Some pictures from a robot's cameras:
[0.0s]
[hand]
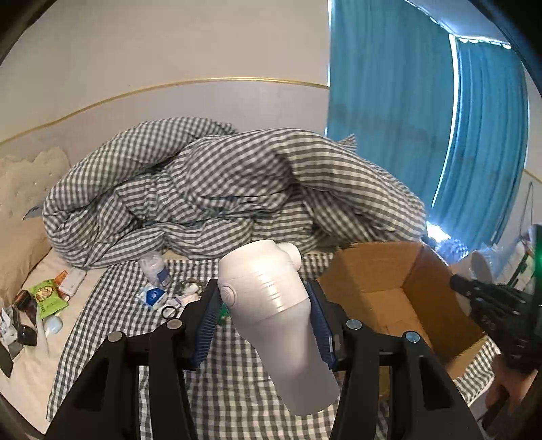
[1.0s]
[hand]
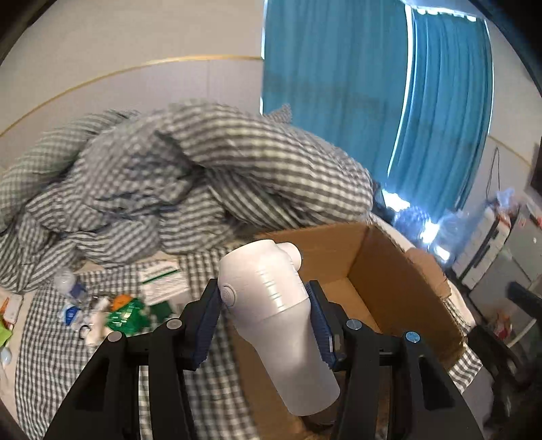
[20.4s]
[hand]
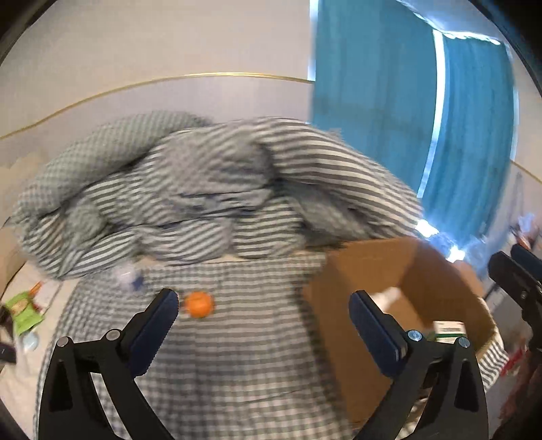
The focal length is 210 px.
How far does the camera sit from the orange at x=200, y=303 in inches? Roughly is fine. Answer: 15 inches.
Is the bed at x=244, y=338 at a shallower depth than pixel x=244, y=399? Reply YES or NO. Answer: NO.
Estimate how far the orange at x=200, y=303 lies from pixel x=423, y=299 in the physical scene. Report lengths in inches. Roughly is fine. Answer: 19 inches.
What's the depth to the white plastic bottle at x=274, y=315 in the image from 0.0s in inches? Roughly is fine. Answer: 4 inches.
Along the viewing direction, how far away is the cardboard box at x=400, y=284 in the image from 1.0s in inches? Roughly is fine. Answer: 11 inches.
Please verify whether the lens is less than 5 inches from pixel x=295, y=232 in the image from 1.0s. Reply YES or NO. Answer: NO.
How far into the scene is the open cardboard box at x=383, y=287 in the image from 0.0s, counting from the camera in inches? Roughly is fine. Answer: 18 inches.
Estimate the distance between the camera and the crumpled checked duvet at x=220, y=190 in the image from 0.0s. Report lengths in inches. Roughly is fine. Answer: 19 inches.
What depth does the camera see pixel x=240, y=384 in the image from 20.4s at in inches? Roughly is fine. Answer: 11 inches.
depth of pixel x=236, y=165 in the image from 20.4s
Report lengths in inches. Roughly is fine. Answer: 16 inches.
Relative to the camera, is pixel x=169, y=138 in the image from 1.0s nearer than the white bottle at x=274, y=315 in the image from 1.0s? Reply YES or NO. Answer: NO.
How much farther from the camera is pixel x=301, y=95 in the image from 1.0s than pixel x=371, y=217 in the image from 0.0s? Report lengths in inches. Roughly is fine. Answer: 32 inches.
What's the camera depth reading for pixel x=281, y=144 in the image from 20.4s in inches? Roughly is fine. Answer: 15 inches.
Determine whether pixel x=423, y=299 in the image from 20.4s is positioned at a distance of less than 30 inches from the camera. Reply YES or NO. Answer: YES.
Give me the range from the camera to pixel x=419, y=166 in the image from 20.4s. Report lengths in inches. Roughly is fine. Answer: 66 inches.
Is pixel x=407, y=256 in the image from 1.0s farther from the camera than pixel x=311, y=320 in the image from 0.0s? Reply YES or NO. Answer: YES.
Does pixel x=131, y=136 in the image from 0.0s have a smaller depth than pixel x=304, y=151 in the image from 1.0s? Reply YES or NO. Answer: NO.
